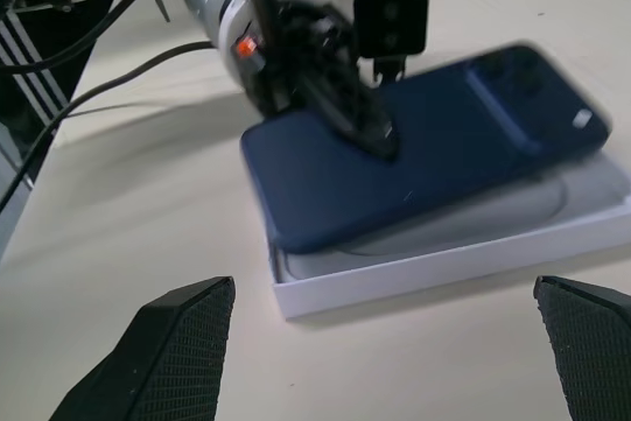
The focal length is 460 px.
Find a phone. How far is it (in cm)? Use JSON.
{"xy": [492, 118], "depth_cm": 21.2}
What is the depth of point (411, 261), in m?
0.191
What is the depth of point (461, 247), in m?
0.213
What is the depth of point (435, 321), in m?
0.184
